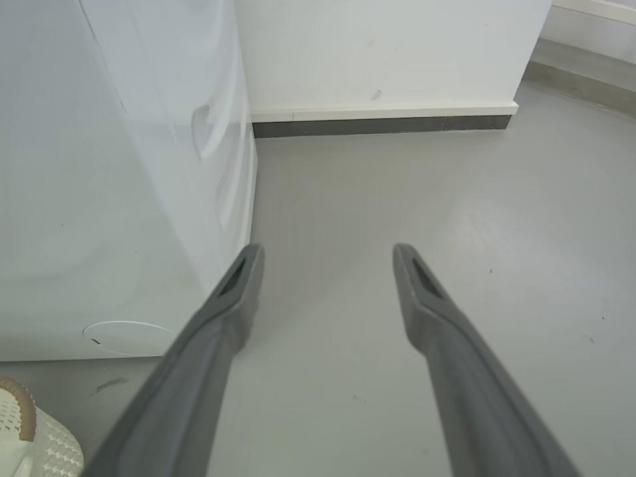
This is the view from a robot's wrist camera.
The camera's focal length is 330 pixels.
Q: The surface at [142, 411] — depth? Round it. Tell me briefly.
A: From where the picture was taken, the surface at [142, 411] is about 2 inches away.
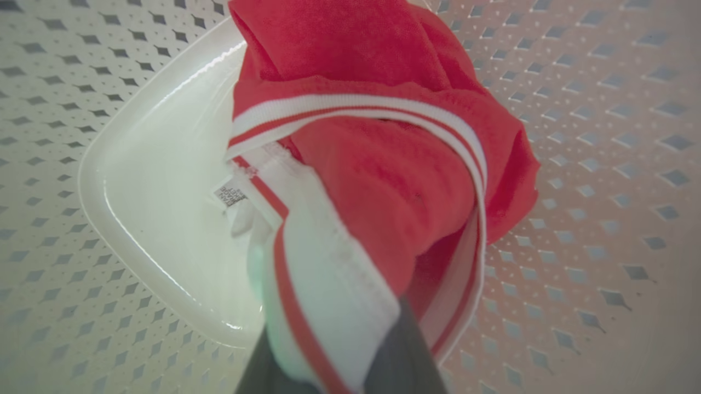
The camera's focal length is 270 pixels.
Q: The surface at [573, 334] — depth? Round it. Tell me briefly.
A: From where the picture was taken, the surface at [573, 334] is about 4 inches away.
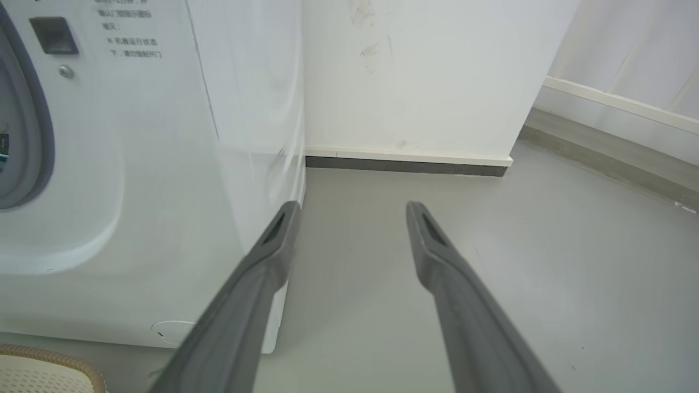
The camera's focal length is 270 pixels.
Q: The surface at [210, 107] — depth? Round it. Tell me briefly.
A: From where the picture was taken, the surface at [210, 107] is about 7 inches away.
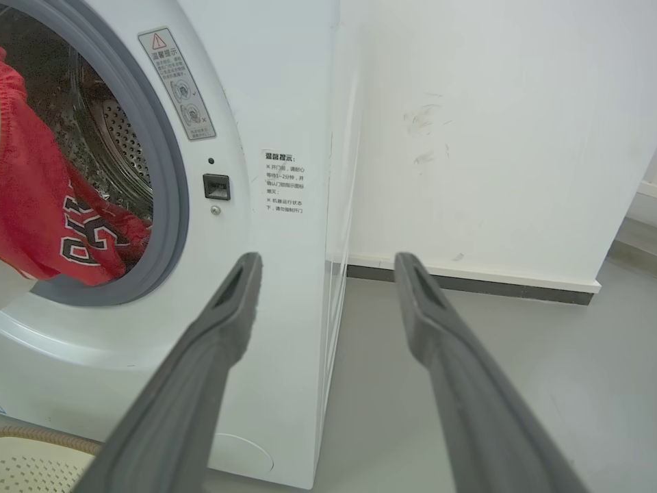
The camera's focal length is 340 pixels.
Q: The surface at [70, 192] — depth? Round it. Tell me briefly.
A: From where the picture was taken, the surface at [70, 192] is about 11 inches away.
